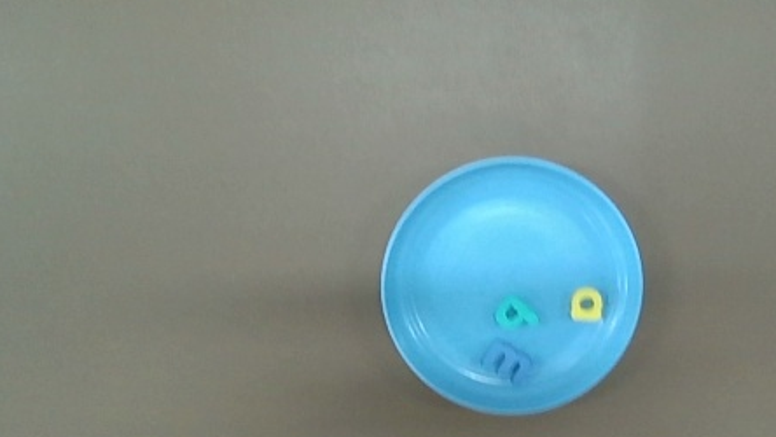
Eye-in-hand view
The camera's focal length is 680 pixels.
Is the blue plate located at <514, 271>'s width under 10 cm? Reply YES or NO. NO
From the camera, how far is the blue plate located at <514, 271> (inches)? 20.9 in
